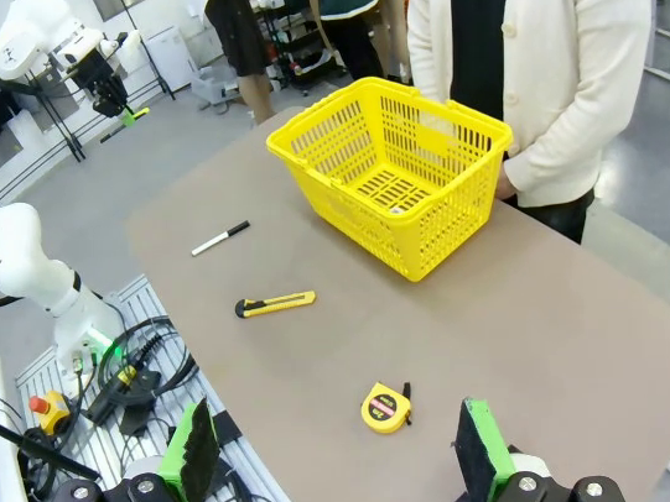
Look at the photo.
Which is the far one, the spot at (x=582, y=425) or the basket near (x=455, y=209)?

The basket near (x=455, y=209)

I need to know if the tape measure near (x=384, y=407) is closer than 1.3 m to the camera. Write 1 for yes and 0 for no.

1

How far is the tape measure near (x=384, y=407) to the basket near (x=455, y=209)?

0.29 m

I'm checking: the spot at (x=78, y=467) further than 1 m from the camera? Write 1 for yes and 0 for no.

0

Estimate the camera's range to the spot at (x=463, y=194).

0.62 m

